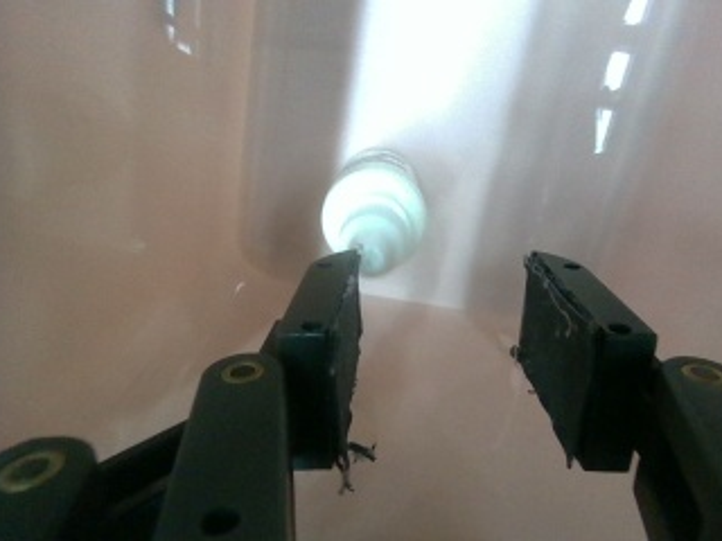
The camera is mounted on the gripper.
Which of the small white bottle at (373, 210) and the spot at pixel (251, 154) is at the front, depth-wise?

The small white bottle at (373, 210).

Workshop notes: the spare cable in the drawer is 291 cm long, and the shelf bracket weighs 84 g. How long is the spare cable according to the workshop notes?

The spare cable is 291 cm long.

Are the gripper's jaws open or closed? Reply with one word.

Open

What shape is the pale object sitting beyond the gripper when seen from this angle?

It looks rounded, with a narrower tip pointing toward the camera.

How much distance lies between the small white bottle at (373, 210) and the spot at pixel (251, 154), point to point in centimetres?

7.6 cm.

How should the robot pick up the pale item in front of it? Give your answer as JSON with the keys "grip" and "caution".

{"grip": "centre the jaws around its body and close them gently", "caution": "avoid squeezing hard or pressing on the narrow tip"}

